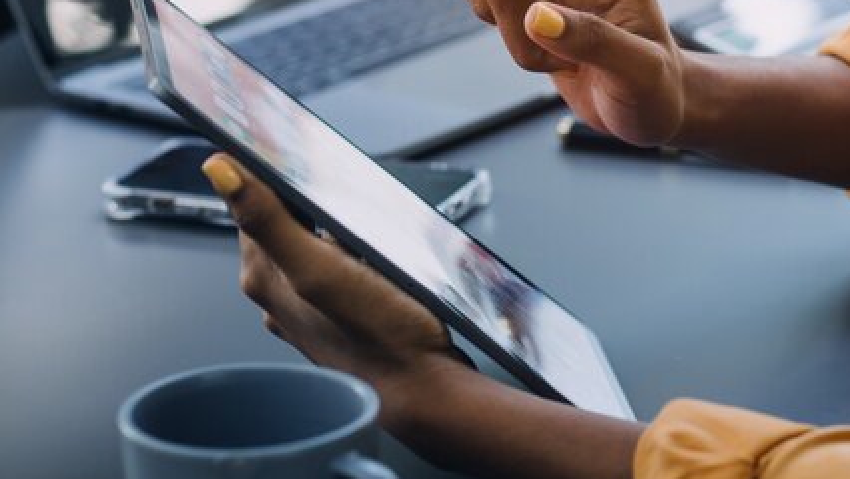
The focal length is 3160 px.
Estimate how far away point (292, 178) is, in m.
1.04
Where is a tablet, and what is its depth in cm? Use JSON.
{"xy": [370, 208], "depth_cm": 109.2}
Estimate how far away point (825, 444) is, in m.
1.02
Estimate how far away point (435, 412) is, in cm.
106.7
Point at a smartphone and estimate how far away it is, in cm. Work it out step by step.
Pixel: (204, 206)
Edge pixels: (100, 190), (491, 186)
Apparent size = √((491 - 100)² + (190 - 186)²) = 391 px
True size ≈ 16.2 cm
Depth = focal length × true size / apparent size = 3160 × 16.2 / 391 = 130.9 cm
